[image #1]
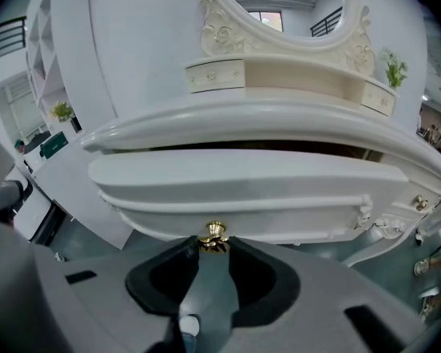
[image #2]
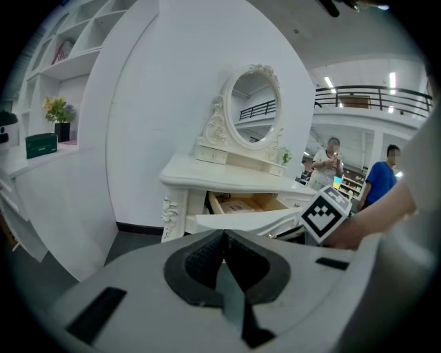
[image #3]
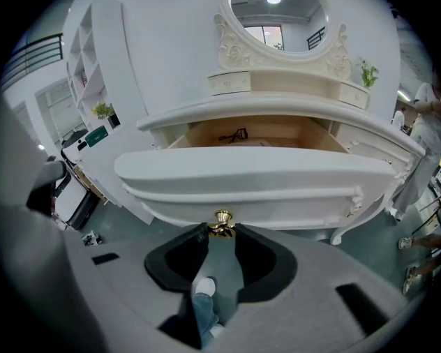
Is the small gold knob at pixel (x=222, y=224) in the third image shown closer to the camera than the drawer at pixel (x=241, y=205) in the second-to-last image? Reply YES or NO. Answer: YES.
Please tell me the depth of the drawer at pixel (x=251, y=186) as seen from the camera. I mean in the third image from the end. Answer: 8.6 cm.
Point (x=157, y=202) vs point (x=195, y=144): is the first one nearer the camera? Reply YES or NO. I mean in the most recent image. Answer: YES.
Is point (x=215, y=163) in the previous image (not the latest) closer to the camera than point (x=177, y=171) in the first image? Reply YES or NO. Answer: NO.
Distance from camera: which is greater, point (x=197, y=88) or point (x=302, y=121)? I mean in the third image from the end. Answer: Point (x=197, y=88).
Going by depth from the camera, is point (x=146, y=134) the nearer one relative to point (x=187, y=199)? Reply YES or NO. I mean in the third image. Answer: NO.
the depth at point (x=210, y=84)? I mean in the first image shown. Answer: 29.1 cm.
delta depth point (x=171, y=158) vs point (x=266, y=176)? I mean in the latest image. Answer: 2.5 cm.
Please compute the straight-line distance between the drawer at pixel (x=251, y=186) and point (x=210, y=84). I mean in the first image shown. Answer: 34.1 cm.
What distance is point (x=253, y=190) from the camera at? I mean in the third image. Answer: 9.1 cm.
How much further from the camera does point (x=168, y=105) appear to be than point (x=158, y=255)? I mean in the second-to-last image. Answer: 47.5 cm.
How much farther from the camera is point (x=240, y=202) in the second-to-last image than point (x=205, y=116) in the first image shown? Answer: 41.0 cm.
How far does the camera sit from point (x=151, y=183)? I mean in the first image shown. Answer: 9.2 cm.
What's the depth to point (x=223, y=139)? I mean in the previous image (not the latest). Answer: 66.9 cm.
